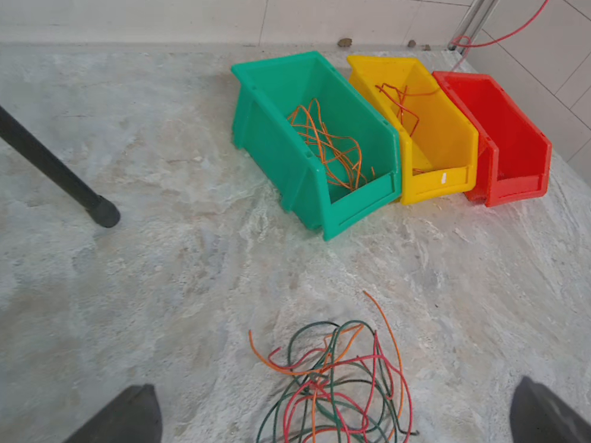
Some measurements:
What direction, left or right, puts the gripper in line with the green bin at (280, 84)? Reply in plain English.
From the hand's current position, the green bin at (280, 84) is to the left.
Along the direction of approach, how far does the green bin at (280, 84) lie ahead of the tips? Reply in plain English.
Looking down the gripper's axis, the fingertips are behind the green bin at (280, 84) by 37.4 centimeters.
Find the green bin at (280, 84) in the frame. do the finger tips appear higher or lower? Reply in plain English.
The finger tips are lower in the frame.
